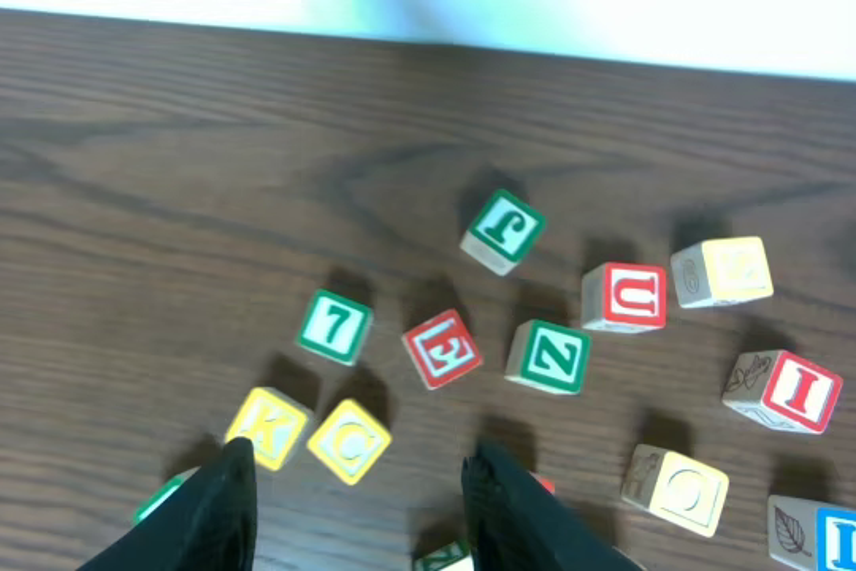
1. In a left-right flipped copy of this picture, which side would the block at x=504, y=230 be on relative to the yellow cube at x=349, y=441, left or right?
left
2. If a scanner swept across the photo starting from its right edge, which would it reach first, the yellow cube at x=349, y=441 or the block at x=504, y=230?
the block
